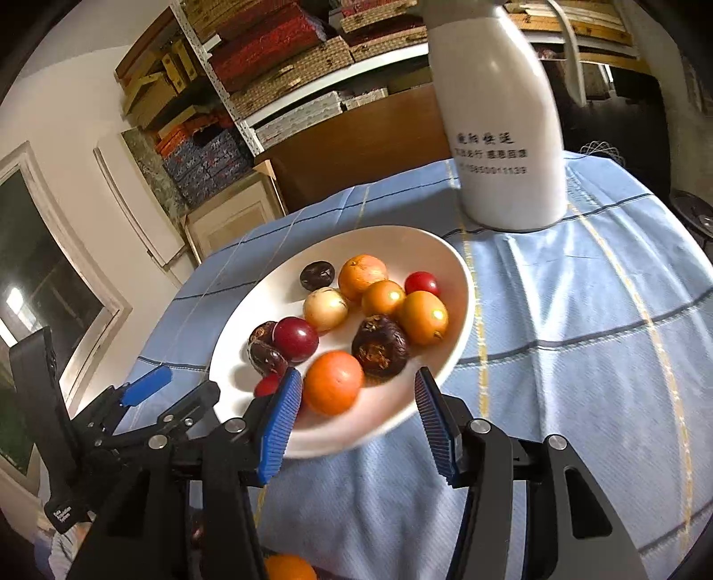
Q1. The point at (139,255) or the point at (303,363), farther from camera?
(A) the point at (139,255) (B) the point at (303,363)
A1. A

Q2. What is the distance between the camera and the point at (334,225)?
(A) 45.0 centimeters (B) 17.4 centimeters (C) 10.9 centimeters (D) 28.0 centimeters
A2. A

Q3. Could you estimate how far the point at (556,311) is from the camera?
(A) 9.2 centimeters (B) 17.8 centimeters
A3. B

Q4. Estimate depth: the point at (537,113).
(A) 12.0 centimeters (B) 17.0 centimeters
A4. B

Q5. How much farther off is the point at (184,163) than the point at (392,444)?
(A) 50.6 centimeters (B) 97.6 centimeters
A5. B

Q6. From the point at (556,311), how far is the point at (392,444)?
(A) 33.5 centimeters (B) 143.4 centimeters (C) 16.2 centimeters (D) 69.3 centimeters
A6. C

